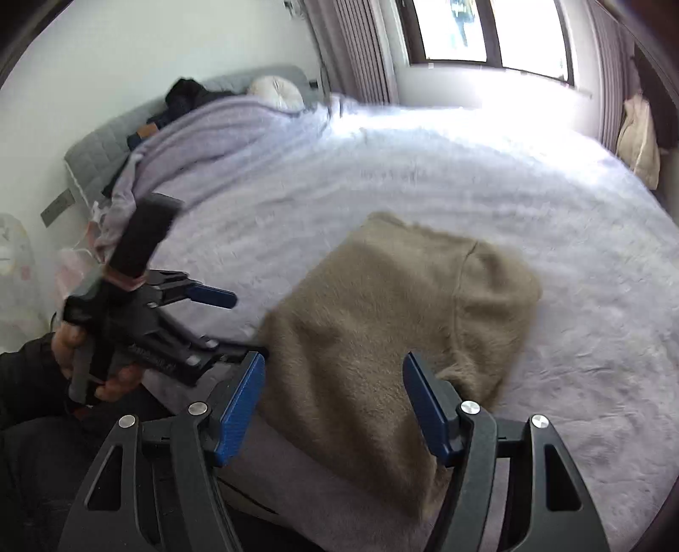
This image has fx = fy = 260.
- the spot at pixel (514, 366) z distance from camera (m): 0.17
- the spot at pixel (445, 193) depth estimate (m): 0.42
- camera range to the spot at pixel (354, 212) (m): 0.43
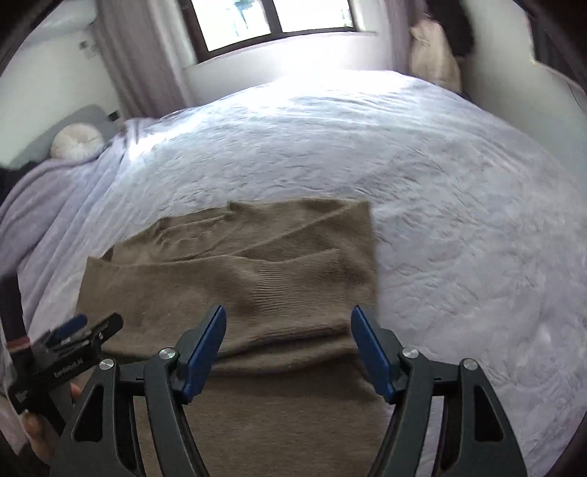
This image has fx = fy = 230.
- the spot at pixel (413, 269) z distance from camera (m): 0.19
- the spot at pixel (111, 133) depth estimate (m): 1.00
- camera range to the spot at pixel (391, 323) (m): 0.17
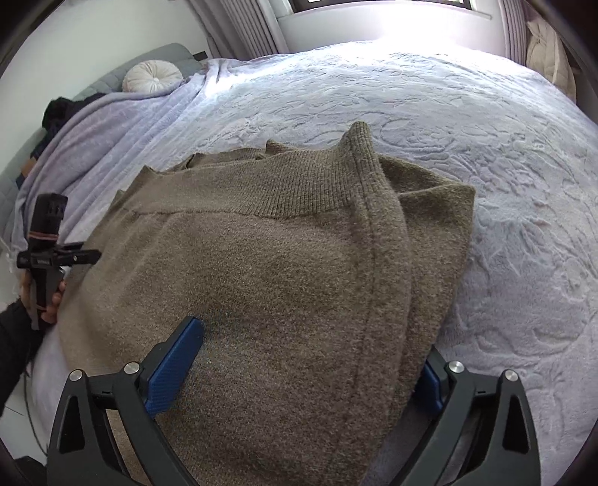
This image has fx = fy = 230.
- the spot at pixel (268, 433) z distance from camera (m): 0.06
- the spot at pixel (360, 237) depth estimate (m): 0.10
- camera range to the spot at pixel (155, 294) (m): 0.13
